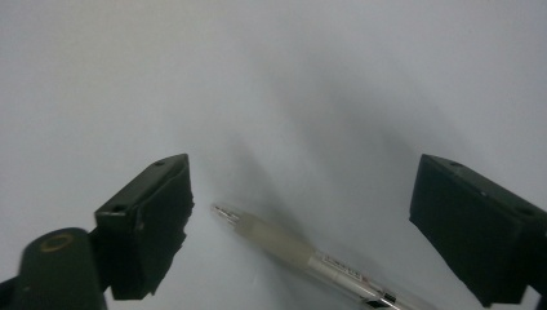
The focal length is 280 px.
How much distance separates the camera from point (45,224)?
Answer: Roughly 148 millimeters.
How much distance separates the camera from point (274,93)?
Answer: Roughly 161 millimeters.
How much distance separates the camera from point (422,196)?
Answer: Roughly 91 millimeters.
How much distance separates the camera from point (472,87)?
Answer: Roughly 160 millimeters.
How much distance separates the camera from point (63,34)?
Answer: Roughly 170 millimeters.
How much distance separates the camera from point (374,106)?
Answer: Roughly 159 millimeters.
